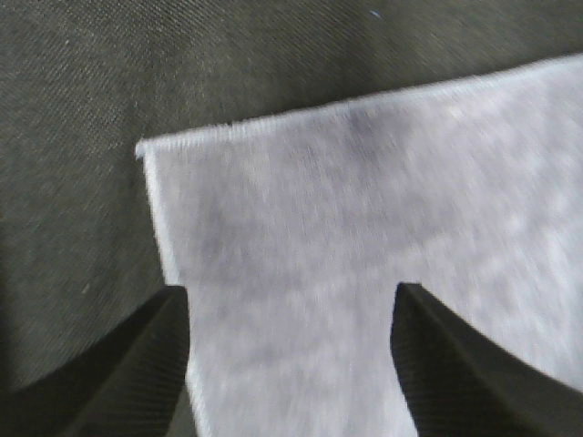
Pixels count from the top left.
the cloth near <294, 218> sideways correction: Right by 3 mm
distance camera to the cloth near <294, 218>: 203 mm
